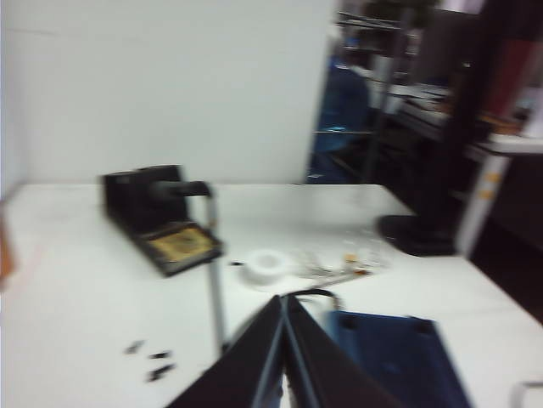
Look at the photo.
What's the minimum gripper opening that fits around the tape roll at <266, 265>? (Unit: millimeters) 47 mm.
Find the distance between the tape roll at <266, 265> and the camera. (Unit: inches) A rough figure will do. 16 in.
